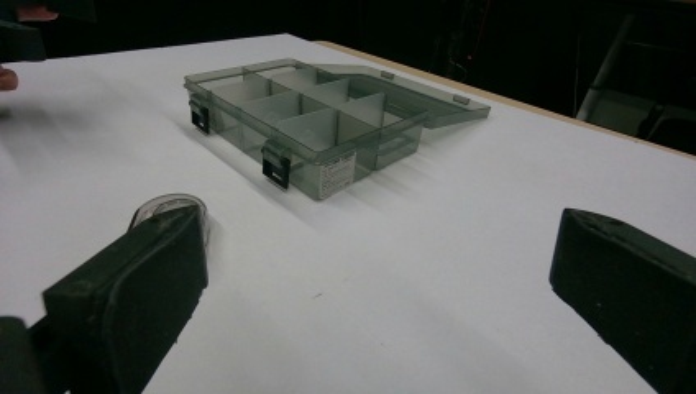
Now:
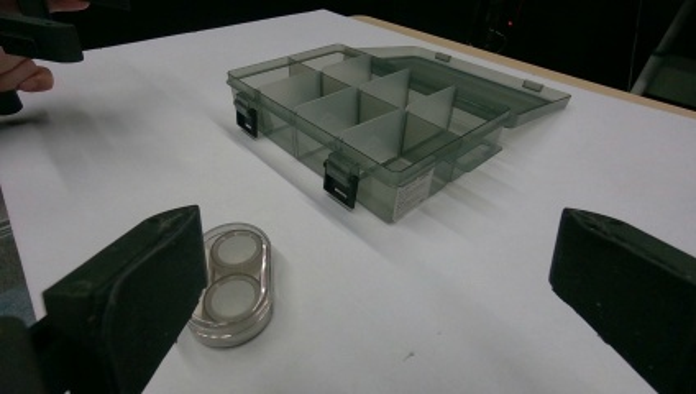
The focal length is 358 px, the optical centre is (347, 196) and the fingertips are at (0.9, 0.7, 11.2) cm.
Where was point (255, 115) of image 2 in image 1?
[207, 113]
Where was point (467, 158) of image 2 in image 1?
[385, 147]
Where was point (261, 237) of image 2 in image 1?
[199, 204]
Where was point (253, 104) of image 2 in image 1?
[206, 103]
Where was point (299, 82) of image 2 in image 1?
[250, 89]
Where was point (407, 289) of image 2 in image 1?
[325, 249]
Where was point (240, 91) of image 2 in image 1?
[195, 92]
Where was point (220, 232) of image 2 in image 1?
[164, 201]
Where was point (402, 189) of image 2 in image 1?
[326, 168]
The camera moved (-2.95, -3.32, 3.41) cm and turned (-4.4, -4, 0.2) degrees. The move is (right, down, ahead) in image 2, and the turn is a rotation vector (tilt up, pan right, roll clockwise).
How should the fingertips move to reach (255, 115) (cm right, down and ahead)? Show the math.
Same point in image 1: (207, 113)
Lens distortion: small
Corrected for the turn = (207, 113) rotated by (4.4, 4, -0.2) degrees = (232, 86)
Shift in y = 86 − 115 = -29 px
Pixels from centre = 86 − 196 = -110 px
Depth = (focal length × move down − pixels from centre × move ahead) / shift = (358 × (-3.32) − (-110) × 3.41) / (-29) = (-1188.56 − (-375.1)) / (-29) = -813.46 / (-29) = 28.1 cm
Right of the camera = (x − centre x) × depth / focal length = (255 − 347) × 28.1 / 358 = -7.2 cm
Down from the camera = (y − centre y) × depth / focal length = (115 − 196) × 28.1 / 358 = -6.4 cm
From the fingertips = (right, down, depth) − fingertips = (-7.2, -6.4, 28.1) − (0.9, 0.7, 11.2) = (-8.1, -7.1, 16.9) cm
Would closing now pinch that exact spot? no
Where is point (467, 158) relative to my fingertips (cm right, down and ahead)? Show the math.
Same point in image 1: (385, 147)
Lens distortion: small
Corrected for the turn = (385, 147) rotated by (4.4, 4, -0.2) degrees = (411, 118)
Shift in x = 411 − 467 = -56 px
Pixels from centre = 411 − 347 = 64 px
Depth = (focal length × move right − pixels from centre × move ahead) / shift = (358 × (-2.95) − 64 × 3.41) / (-56) = (-1056.1 − 218.24) / (-56) = -1274.34 / (-56) = 22.8 cm
Right of the camera = (x − centre x) × depth / focal length = (467 − 347) × 22.8 / 358 = 7.6 cm
Down from the camera = (y − centre y) × depth / focal length = (158 − 196) × 22.8 / 358 = -2.4 cm
From the fingertips = (right, down, depth) − fingertips = (7.6, -2.4, 22.8) − (0.9, 0.7, 11.2) = (6.7, -3.1, 11.6) cm
Would closing now pinch that exact spot? no
